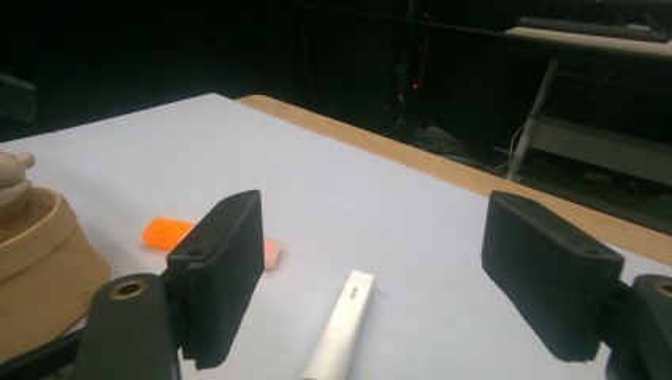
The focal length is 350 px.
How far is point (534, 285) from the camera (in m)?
0.079
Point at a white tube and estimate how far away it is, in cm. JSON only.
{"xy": [330, 361], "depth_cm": 18.9}
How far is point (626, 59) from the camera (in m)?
0.795
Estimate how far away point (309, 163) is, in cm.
42.5
